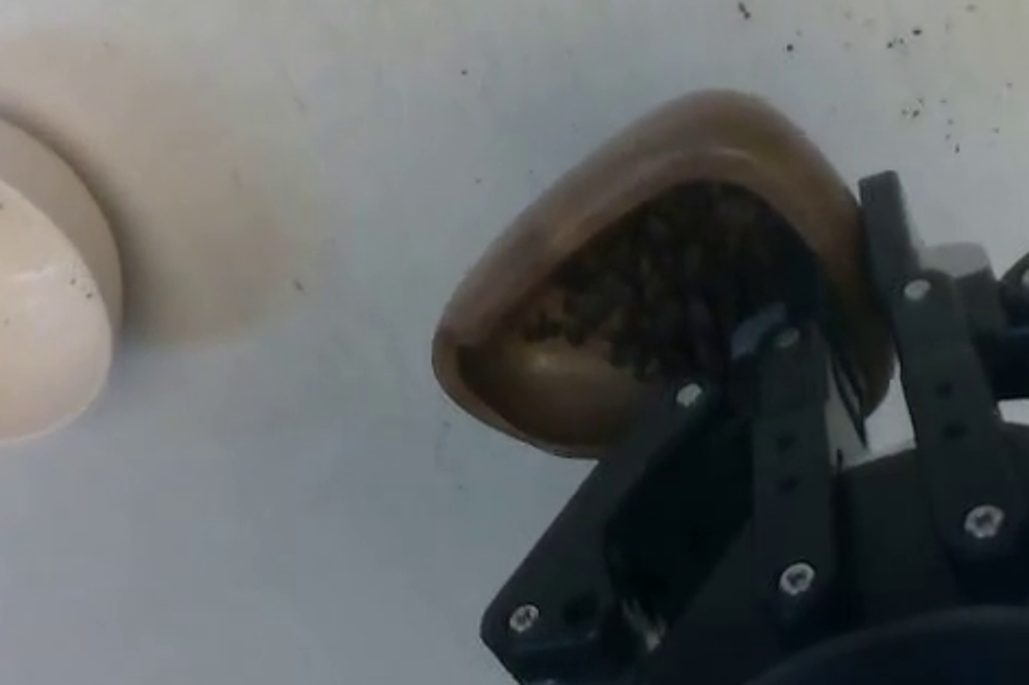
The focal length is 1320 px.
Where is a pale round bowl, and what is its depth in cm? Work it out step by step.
Position in the image: (53, 282)
Endpoints: (52, 153), (52, 430)
Apparent size = 430 - 153 = 277 px
Physical size: about 9.0 cm
Distance from the camera = focal length * physical size / apparent size = 1320 * 9.0 / 277 = 42.9 cm
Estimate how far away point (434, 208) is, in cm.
43.8
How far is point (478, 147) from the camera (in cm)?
42.3
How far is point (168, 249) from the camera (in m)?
0.45
